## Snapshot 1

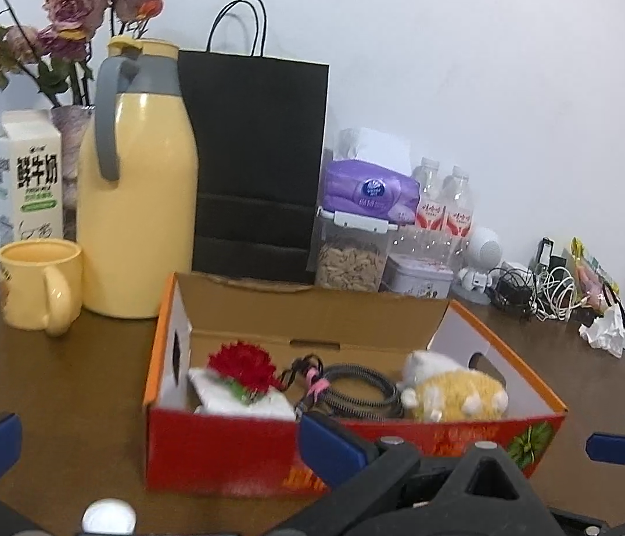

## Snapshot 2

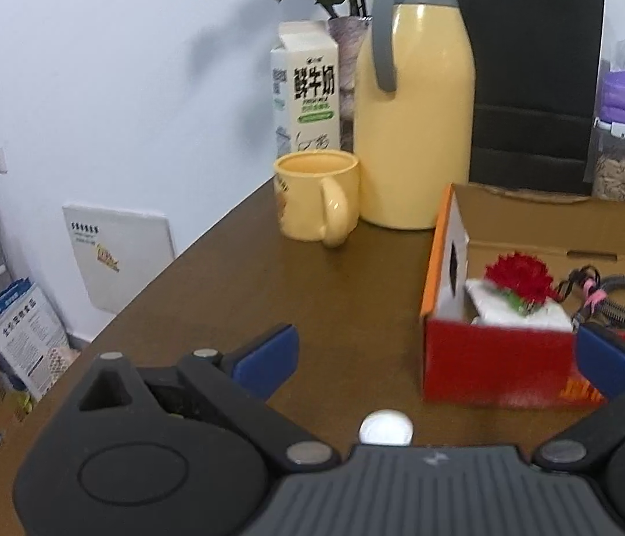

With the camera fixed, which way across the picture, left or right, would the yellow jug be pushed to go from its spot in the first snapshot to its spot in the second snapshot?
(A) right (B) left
(A) right
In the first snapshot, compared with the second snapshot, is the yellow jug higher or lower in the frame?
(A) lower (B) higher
(A) lower
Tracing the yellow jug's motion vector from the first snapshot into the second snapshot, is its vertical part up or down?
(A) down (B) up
(B) up
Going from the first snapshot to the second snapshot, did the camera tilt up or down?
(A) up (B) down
(B) down
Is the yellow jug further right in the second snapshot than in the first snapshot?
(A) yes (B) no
(A) yes
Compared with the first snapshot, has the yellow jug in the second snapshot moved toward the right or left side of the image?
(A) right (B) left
(A) right
